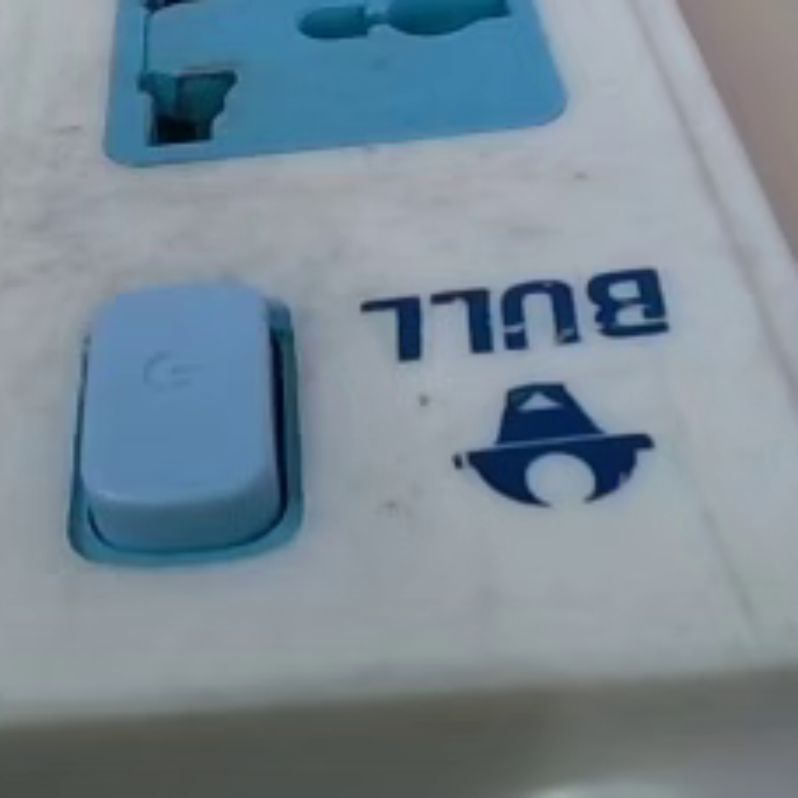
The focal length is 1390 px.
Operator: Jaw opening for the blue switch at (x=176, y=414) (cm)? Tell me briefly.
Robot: Maybe 1.0 centimetres.
